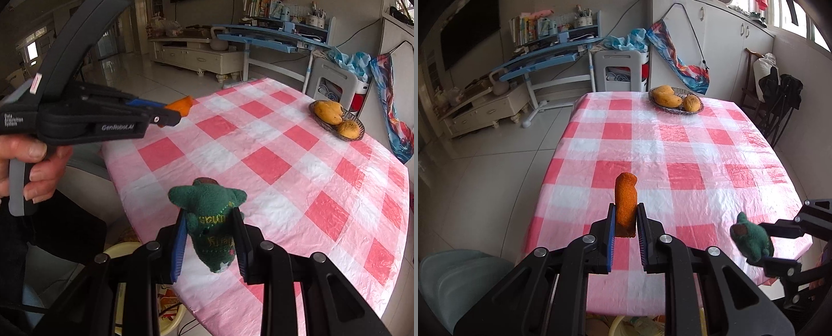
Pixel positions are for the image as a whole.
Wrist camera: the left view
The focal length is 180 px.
depth order the plush toy seen at x=210, y=224 vs the mango basket seen at x=338, y=119 - farther = The mango basket
depth to the spot at pixel x=248, y=105 = 35.8 centimetres
the spot at pixel x=157, y=111 distance from viewpoint = 16.3 centimetres
the spot at pixel x=169, y=251 z-depth = 7.5 centimetres
